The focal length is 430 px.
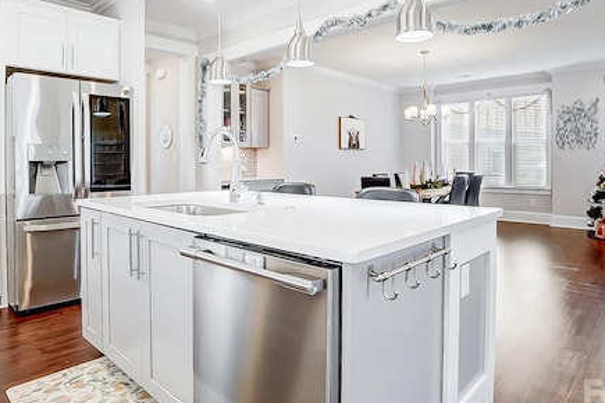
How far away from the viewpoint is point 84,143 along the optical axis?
138 inches

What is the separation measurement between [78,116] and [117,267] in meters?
1.83

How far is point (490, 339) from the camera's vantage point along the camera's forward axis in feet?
6.76

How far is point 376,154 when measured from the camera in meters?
8.62

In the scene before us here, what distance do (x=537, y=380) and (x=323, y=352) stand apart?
5.73 ft

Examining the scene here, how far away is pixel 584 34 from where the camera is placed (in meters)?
5.33

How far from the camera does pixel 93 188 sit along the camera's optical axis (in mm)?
3610

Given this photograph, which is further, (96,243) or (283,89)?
(283,89)

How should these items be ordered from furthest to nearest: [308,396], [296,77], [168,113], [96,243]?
[296,77] → [168,113] → [96,243] → [308,396]

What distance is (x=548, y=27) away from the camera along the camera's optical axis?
501 cm

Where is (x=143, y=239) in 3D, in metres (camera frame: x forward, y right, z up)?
(2.03, -0.76, -0.18)

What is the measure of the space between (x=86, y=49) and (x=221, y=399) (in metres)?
3.31

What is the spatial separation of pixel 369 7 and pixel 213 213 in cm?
211

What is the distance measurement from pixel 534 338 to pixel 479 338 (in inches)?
48.0

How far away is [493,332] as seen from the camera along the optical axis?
6.75 feet

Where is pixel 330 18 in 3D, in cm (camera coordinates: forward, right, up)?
(352, 23, 155)

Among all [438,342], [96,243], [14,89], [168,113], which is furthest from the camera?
[168,113]

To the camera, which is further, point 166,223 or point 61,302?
point 61,302

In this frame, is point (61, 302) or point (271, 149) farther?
point (271, 149)

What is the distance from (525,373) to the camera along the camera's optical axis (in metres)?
2.51

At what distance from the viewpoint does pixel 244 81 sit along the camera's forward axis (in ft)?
15.1

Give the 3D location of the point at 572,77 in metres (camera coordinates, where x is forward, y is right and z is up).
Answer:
(7.30, 4.54, 2.12)

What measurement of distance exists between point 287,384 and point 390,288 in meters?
0.44
